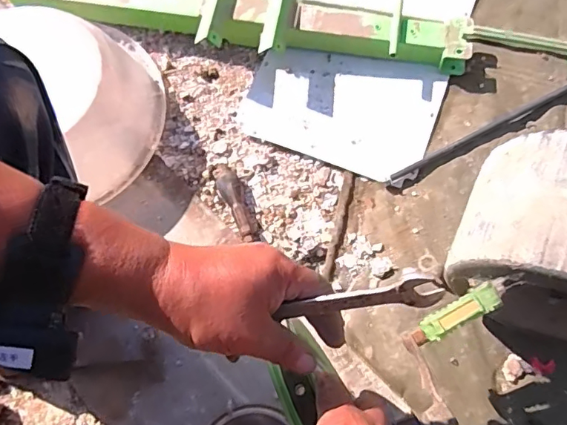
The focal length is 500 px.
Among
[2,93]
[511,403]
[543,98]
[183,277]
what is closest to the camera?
[183,277]

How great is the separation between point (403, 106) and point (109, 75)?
0.437 m

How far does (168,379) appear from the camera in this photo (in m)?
0.675

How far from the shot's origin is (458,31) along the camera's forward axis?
0.752m

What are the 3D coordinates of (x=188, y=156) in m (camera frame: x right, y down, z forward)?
(-0.146, -0.086, 0.779)

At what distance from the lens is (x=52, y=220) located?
27.9cm

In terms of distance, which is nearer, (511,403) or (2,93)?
(2,93)

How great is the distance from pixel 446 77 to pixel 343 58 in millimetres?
164

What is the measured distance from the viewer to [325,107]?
79.0 cm

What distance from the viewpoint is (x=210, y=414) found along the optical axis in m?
0.648

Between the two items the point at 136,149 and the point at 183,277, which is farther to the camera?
the point at 136,149

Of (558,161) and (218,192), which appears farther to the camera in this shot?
(218,192)

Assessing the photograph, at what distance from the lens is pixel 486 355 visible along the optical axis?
0.645 metres

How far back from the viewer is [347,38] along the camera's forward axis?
2.538 ft

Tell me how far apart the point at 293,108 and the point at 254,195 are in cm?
15.3

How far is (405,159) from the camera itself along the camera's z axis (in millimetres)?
745

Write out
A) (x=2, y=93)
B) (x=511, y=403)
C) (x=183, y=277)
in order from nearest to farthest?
1. (x=183, y=277)
2. (x=2, y=93)
3. (x=511, y=403)

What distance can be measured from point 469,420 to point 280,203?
386mm

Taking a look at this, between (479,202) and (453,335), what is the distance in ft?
0.651

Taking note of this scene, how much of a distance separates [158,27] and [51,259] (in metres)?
0.654

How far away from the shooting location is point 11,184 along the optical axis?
276 millimetres

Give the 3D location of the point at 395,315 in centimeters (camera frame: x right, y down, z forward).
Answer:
(15.3, 14.0, 67.3)

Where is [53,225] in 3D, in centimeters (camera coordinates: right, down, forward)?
(-12.5, 0.7, 27.7)
